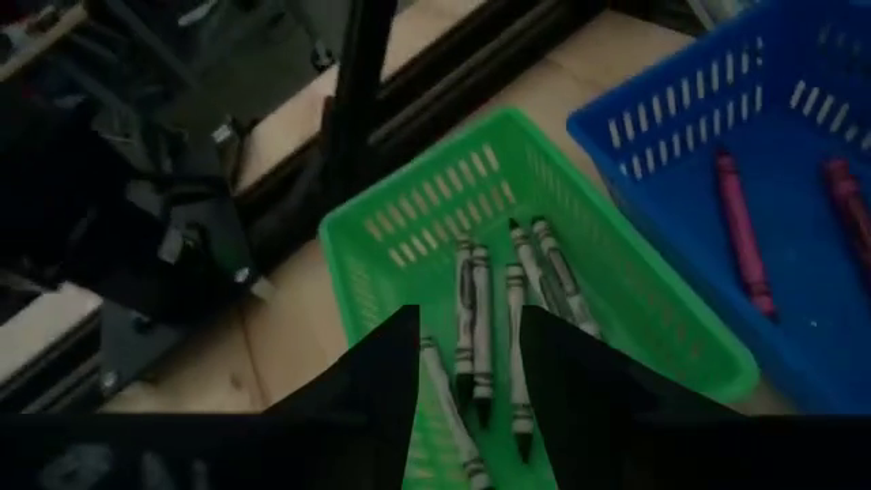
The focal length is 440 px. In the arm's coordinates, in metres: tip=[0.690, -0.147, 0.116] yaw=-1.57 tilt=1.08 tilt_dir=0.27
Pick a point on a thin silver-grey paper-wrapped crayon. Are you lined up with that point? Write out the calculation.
Thin silver-grey paper-wrapped crayon: at (470, 456)
Where the gripper would land if lowered vertically: (568, 426)
Gap right in the picture ≈ -0.039 m
Gap up in the picture ≈ -0.009 m
Picture right, in the arm's axes = (cos(yaw), sin(yaw)) = (cos(-1.57), sin(-1.57)) = (0.001, -1.000)
Picture up, in the arm's axes = (-sin(yaw), cos(yaw)) = (1.000, 0.001)
Move = gap right × picture right + gap up × picture up = -0.039 × (0.001, -1.000) + (-0.009) × (1.000, 0.001) = (-0.009, 0.039) m
Goal = tip + move = (0.690, -0.147) + (-0.009, 0.039) = (0.681, -0.108) m
Distance to move = √((-0.009)² + 0.039²) = 0.040 m
Lined up (within 0.02 m)? 0.040 ≥ 0.02, so no
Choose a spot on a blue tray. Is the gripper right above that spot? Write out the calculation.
Blue tray: at (760, 93)
Where the gripper would land if lowered vertically: (568, 426)
Gap right in the picture ≈ 0.116 m
Gap up in the picture ≈ 0.127 m
Picture right, in the arm's axes = (cos(yaw), sin(yaw)) = (cos(-1.57), sin(-1.57)) = (0.001, -1.000)
Picture up, in the arm's axes = (-sin(yaw), cos(yaw)) = (1.000, 0.001)
Move = gap right × picture right + gap up × picture up = 0.116 × (0.001, -1.000) + 0.127 × (1.000, 0.001) = (0.127, -0.116) m
Goal = tip + move = (0.690, -0.147) + (0.127, -0.116) = (0.817, -0.263) m
Distance to move = √(0.127² + (-0.116)²) = 0.172 m
Lined up (within 0.02 m)? 0.172 ≥ 0.02, so no
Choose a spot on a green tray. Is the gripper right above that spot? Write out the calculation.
Green tray: at (494, 176)
Where the gripper would land if lowered vertically: (568, 426)
Gap right in the picture ≈ -0.008 m
Gap up in the picture ≈ 0.115 m
Picture right, in the arm's axes = (cos(yaw), sin(yaw)) = (cos(-1.57), sin(-1.57)) = (0.001, -1.000)
Picture up, in the arm's axes = (-sin(yaw), cos(yaw)) = (1.000, 0.001)
Move = gap right × picture right + gap up × picture up = -0.008 × (0.001, -1.000) + 0.115 × (1.000, 0.001) = (0.115, 0.008) m
Goal = tip + move = (0.690, -0.147) + (0.115, 0.008) = (0.805, -0.139) m
Distance to move = √(0.115² + 0.008²) = 0.115 m
Lined up (within 0.02 m)? 0.115 ≥ 0.02, so no
